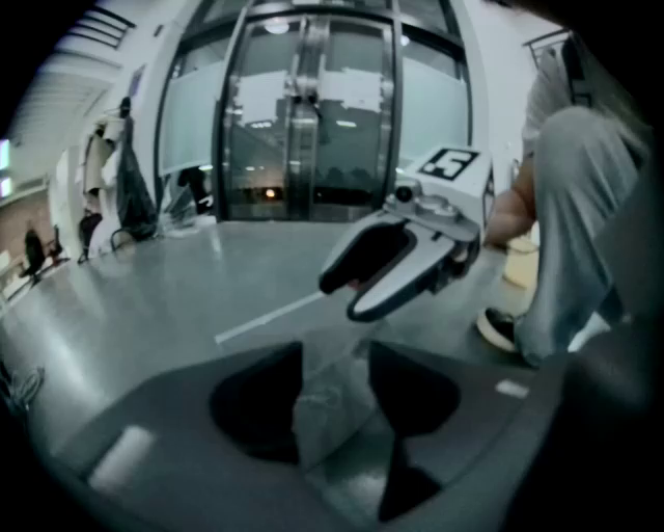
[INFO] deeper of the surface at x=300, y=201 and the surface at x=430, y=190: the surface at x=300, y=201
[INFO] measured depth of the surface at x=255, y=130: 1.031 metres
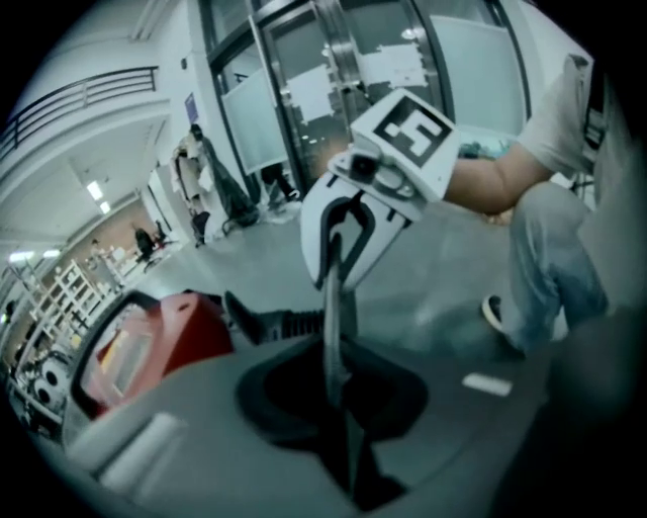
[INFO] deeper of the surface at x=447, y=350 and the surface at x=266, y=296: the surface at x=266, y=296
[INFO] measured depth of the surface at x=298, y=136: 1.390 metres
